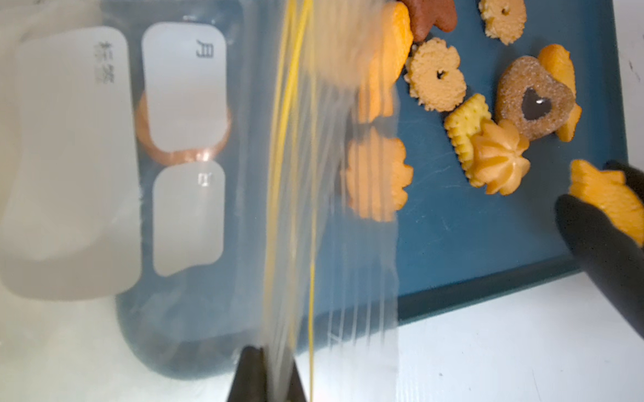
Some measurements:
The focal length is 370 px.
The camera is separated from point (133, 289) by 14.5 centimetres.
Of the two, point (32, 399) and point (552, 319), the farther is point (552, 319).
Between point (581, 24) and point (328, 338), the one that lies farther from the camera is point (581, 24).
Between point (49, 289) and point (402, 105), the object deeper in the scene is point (402, 105).
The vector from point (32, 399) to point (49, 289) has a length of 3.7 centimetres.
